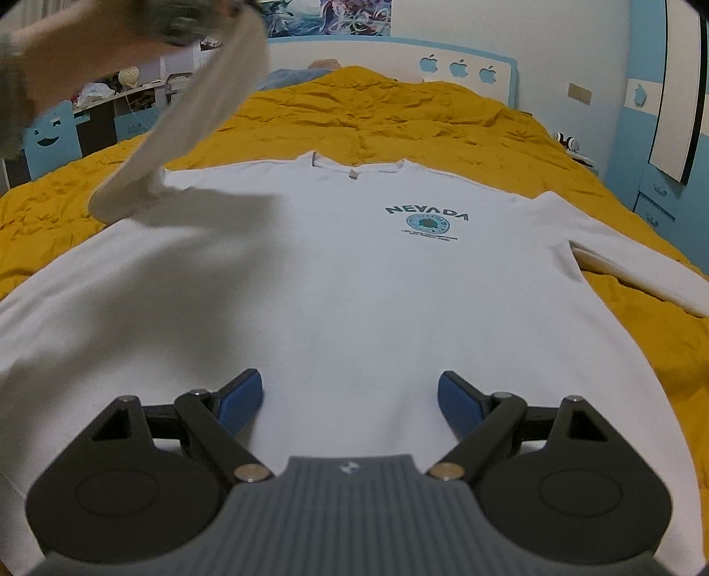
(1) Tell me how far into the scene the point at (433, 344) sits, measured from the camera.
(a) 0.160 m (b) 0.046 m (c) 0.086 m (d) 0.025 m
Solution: a
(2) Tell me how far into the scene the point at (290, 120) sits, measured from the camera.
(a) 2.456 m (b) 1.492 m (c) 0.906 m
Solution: c
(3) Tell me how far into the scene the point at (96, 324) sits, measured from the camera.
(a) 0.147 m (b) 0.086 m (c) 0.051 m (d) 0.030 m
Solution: a
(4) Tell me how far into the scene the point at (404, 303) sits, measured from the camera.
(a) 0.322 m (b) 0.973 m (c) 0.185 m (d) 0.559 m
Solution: c
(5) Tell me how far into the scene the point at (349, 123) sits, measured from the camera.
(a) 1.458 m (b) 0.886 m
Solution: b
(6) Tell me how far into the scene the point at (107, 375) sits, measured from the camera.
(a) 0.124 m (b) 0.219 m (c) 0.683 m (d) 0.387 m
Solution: a
